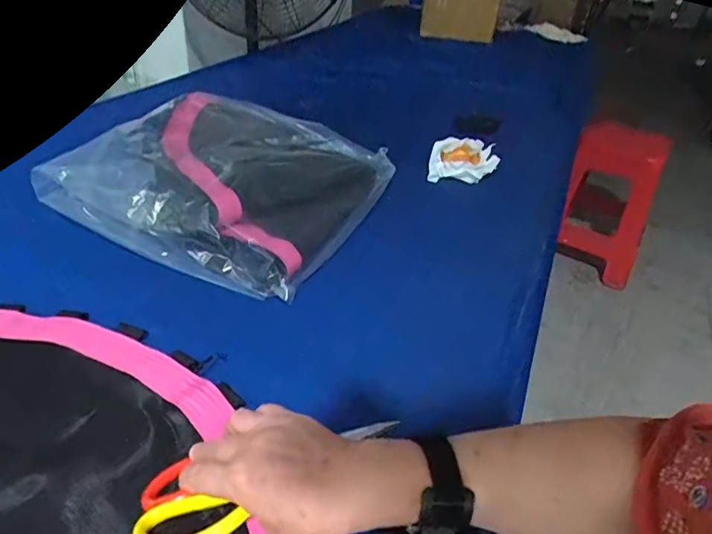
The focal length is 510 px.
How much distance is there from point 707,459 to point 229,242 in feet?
1.706

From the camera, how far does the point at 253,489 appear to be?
0.357 m

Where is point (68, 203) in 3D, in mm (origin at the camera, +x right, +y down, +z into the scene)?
(-389, -86, 693)

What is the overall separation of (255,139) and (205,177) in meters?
0.164

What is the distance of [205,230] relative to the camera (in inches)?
25.34

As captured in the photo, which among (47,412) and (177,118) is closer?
(47,412)

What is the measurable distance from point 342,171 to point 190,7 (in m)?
1.095

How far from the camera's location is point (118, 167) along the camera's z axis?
0.680 meters

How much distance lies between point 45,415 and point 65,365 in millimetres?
60

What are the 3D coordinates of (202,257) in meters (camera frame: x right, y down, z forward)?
(-0.203, -0.012, 0.675)

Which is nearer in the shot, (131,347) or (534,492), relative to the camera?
(534,492)

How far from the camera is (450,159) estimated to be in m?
0.968

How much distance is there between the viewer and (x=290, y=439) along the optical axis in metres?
0.376

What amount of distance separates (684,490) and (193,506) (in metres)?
0.334

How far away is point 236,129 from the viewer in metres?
0.828

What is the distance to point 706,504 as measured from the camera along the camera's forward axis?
11.24 inches

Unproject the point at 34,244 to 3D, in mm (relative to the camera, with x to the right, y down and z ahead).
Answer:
(-439, -30, 700)

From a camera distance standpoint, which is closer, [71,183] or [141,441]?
[141,441]

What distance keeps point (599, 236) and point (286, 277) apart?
1609mm

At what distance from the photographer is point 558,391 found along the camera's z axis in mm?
1475

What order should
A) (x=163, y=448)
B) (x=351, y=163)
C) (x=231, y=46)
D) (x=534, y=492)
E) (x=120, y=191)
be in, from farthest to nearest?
(x=231, y=46) → (x=351, y=163) → (x=120, y=191) → (x=163, y=448) → (x=534, y=492)

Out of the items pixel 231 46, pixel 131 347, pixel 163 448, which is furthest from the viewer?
pixel 231 46

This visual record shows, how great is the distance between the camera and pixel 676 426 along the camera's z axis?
33.3 cm
